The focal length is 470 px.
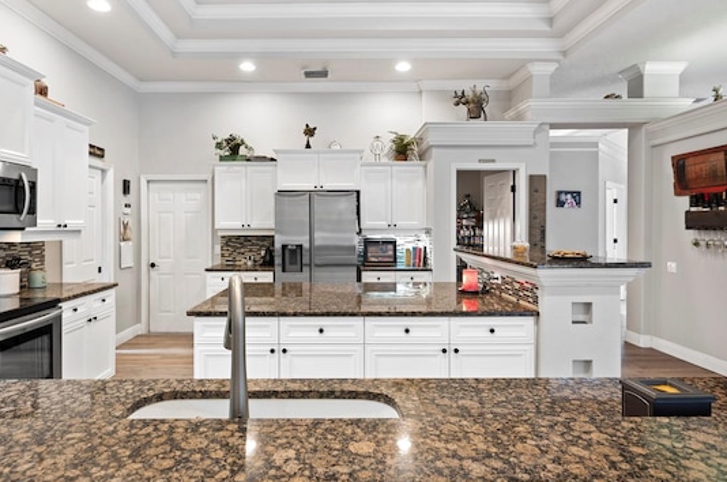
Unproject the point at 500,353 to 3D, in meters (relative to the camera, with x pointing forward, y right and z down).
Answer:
(2.66, 0.75, 0.62)

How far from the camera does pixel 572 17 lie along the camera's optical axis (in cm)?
452

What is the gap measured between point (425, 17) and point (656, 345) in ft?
14.4

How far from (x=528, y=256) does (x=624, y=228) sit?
22.1 feet

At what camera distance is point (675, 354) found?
516 cm

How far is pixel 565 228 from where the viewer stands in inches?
307

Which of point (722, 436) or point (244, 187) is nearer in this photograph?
point (722, 436)

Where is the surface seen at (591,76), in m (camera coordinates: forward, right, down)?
(5.77, 2.73, -1.98)

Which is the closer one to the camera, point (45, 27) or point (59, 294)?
point (59, 294)

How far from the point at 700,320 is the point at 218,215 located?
5245mm

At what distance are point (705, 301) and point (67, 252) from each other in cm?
612

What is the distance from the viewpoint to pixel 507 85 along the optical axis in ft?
19.7

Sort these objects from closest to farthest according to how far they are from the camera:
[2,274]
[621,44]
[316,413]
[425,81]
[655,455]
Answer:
1. [655,455]
2. [316,413]
3. [2,274]
4. [621,44]
5. [425,81]

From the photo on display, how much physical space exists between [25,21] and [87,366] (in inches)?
113

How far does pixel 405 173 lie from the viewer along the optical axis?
5.67 metres

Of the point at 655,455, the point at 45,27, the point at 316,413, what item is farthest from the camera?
the point at 45,27

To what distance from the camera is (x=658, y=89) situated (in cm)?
552

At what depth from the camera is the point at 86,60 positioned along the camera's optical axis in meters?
4.59

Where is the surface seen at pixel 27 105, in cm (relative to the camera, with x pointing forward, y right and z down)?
(297, -223, -90)

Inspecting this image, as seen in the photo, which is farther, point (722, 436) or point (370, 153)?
point (370, 153)

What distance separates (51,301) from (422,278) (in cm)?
375

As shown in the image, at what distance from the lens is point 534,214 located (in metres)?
5.61

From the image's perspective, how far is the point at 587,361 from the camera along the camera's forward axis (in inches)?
104
